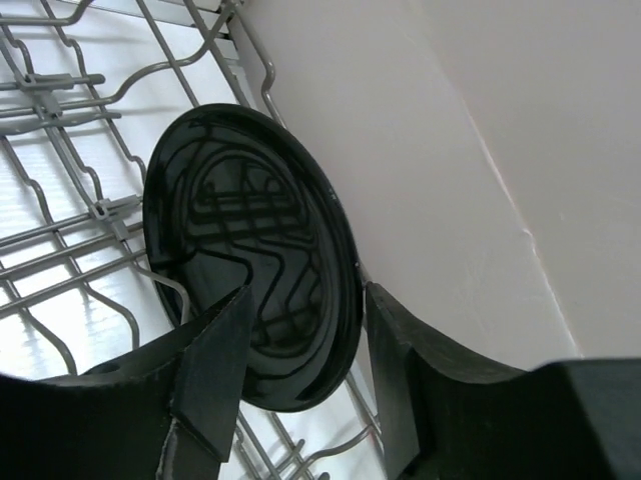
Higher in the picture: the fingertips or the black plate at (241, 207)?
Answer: the black plate at (241, 207)
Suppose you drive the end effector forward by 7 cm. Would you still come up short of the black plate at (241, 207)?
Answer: no
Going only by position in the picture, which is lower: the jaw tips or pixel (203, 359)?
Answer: pixel (203, 359)
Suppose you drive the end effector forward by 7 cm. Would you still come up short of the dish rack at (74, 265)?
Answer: no
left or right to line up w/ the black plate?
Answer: left
